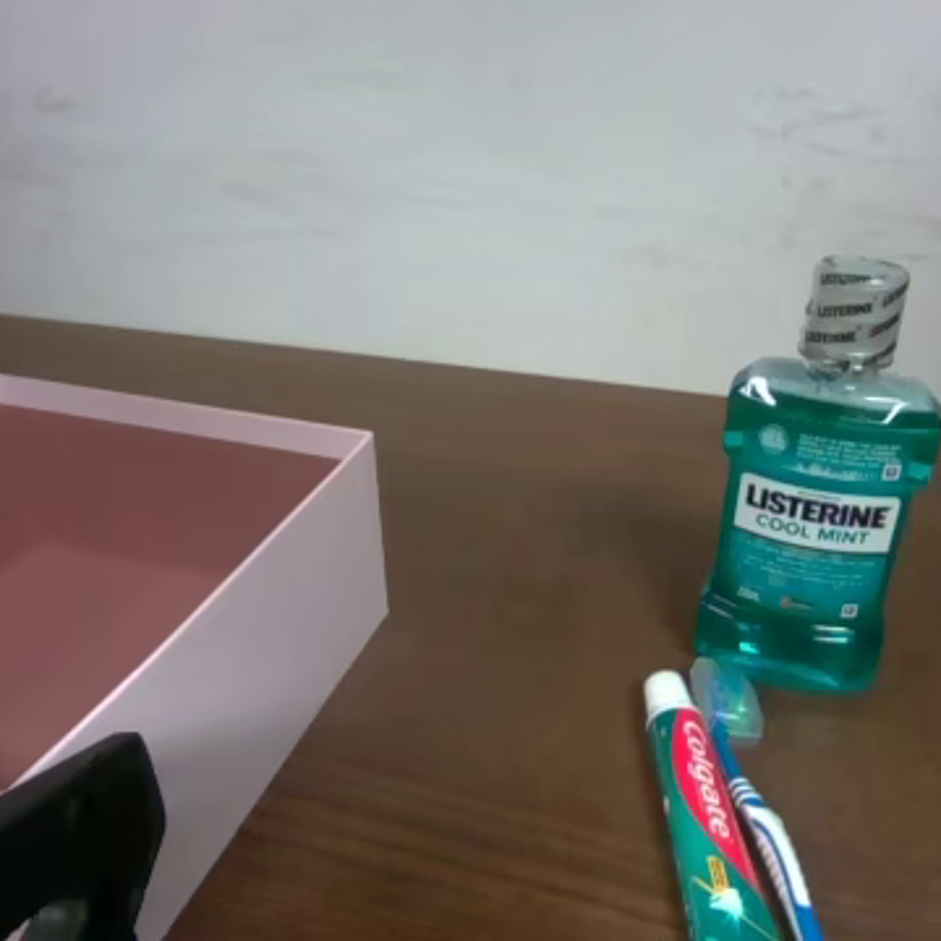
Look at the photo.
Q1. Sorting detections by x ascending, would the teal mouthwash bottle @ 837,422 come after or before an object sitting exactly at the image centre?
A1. After

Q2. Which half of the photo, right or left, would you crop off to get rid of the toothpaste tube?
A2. Right

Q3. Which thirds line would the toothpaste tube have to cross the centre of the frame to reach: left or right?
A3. Left

